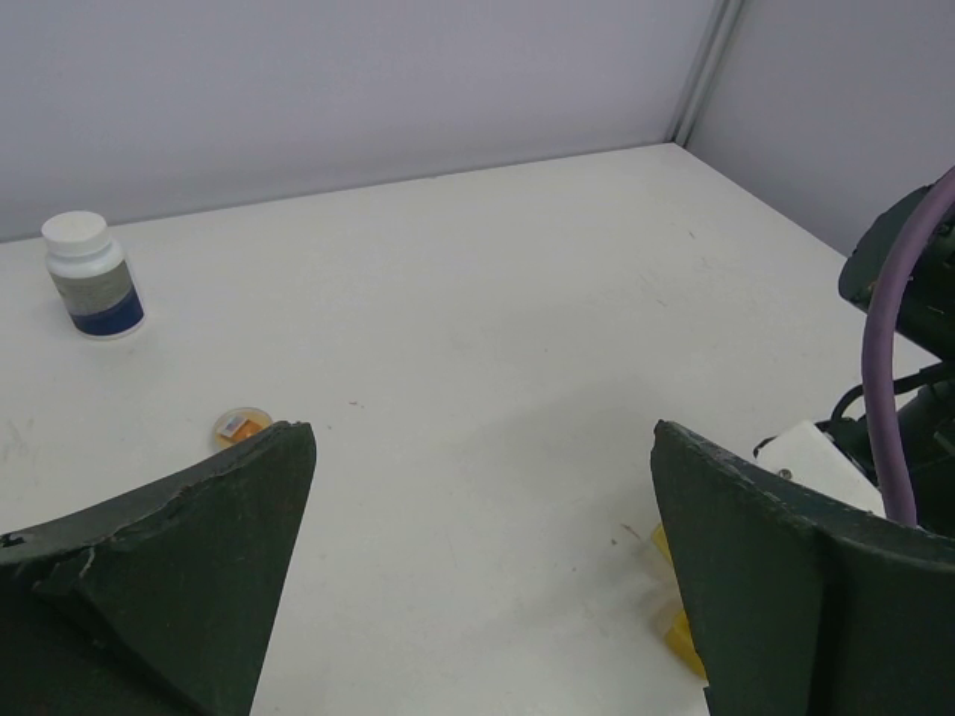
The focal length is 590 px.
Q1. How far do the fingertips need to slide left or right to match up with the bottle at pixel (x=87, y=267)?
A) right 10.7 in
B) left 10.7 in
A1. B

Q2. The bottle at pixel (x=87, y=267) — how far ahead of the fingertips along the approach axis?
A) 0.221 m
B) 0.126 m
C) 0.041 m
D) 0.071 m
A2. A

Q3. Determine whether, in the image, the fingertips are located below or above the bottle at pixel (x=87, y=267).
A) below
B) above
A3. A

